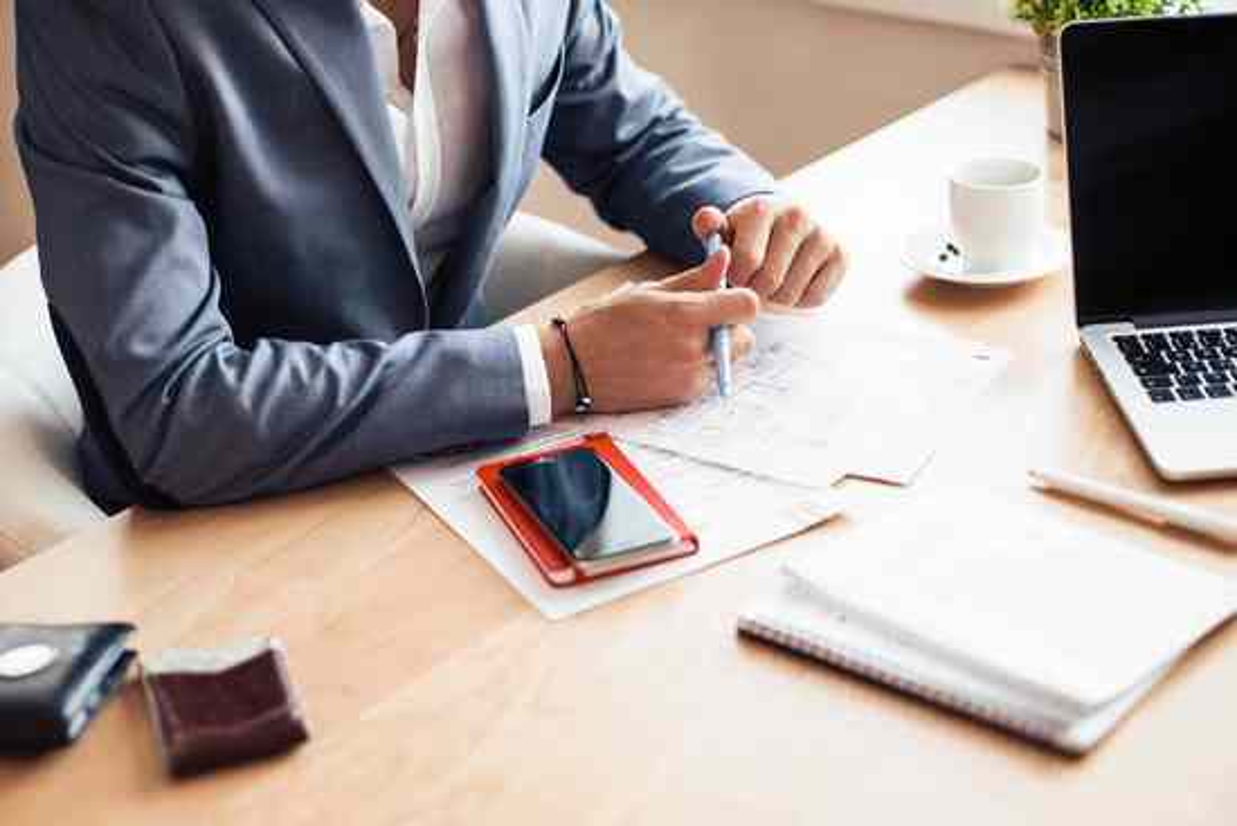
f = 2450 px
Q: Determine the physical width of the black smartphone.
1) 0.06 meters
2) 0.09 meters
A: 1)
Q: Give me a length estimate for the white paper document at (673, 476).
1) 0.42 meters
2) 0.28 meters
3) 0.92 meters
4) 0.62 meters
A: 2)
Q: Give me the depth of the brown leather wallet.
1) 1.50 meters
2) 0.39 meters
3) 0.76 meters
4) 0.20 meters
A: 1)
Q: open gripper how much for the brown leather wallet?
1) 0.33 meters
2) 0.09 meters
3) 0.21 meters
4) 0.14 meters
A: 2)
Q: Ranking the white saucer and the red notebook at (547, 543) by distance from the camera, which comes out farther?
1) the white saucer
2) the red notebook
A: 1)
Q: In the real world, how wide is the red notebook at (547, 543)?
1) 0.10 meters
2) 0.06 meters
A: 1)
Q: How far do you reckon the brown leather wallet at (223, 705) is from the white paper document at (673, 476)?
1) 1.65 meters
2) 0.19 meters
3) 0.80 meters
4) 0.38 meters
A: 4)
